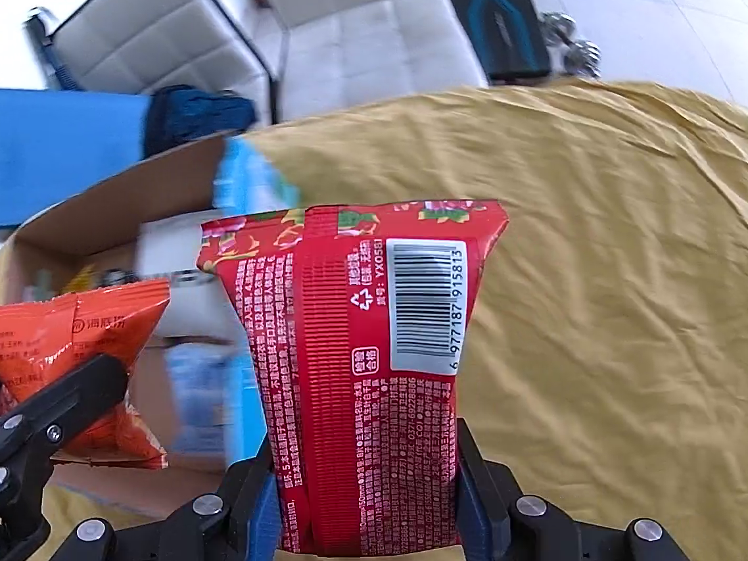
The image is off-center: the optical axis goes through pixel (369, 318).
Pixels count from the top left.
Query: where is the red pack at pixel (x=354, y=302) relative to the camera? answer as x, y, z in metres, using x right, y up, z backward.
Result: -0.002, 0.004, -0.084
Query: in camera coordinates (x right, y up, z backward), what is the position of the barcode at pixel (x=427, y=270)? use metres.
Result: 0.013, 0.011, -0.082
